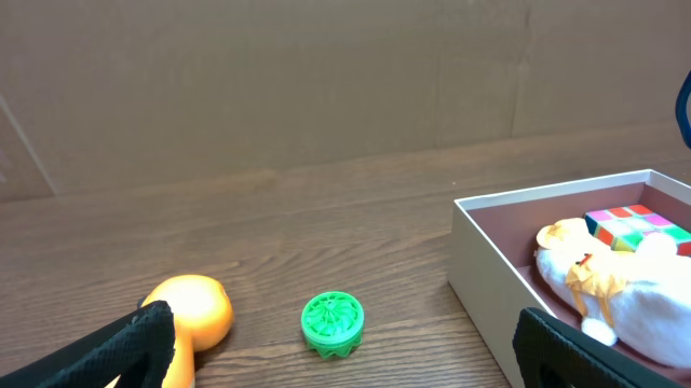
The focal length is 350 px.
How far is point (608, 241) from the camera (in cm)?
29.7
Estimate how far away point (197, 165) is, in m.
0.592
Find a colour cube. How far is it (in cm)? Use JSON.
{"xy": [620, 225], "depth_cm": 30.1}
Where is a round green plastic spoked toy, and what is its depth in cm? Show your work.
Position in the image: (332, 313)
Endpoints: (332, 291), (332, 355)
Size in the image = 355 - 291 = 64 px
Physical size ≈ 5.3 cm
Distance = focal length · physical size / size in the image = 350 · 5.3 / 64 = 29.0 cm
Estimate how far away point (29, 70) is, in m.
0.494
